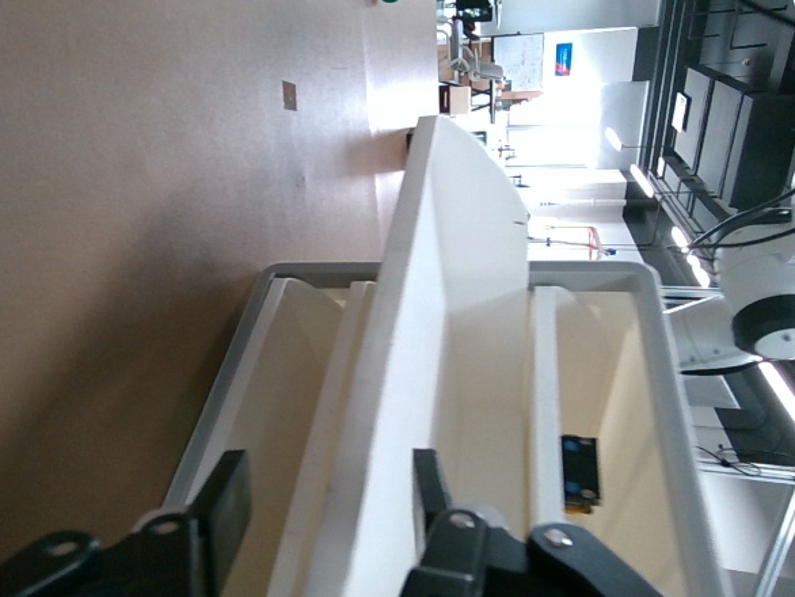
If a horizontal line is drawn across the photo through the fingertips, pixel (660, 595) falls below it.
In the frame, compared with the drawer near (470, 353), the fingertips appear lower.
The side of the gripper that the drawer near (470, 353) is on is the right.
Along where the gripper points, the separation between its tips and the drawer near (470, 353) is 20 cm.
